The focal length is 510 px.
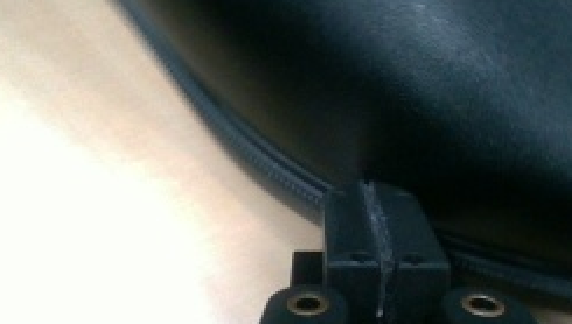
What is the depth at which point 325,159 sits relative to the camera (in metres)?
0.114

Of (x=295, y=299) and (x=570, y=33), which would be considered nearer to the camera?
(x=295, y=299)

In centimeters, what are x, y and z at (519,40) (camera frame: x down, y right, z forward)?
(-2.3, 4.4, 9.4)

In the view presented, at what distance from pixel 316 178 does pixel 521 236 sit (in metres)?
0.047

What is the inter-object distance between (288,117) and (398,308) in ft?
0.175

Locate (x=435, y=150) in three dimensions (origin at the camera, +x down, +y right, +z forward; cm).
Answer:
(-0.2, 2.9, 9.6)

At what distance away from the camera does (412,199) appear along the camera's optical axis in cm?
9.8

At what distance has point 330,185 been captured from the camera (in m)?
0.119

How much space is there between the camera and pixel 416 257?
7.8 centimetres

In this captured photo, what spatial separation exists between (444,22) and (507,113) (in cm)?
2.0

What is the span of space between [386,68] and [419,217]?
0.028 metres

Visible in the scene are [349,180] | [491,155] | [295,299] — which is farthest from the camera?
[349,180]

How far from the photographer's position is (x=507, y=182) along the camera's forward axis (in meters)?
0.093

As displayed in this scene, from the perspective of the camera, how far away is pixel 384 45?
0.312ft

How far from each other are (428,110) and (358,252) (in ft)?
0.105

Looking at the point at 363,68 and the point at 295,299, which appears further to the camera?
the point at 363,68

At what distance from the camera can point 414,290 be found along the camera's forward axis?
0.075 meters

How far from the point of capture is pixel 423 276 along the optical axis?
0.075 metres

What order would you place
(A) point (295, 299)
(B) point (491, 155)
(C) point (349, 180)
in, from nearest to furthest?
(A) point (295, 299)
(B) point (491, 155)
(C) point (349, 180)

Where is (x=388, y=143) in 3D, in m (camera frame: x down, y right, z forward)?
(-0.004, 0.020, 0.100)

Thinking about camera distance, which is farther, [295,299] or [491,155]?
[491,155]

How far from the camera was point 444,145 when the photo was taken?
9.5cm
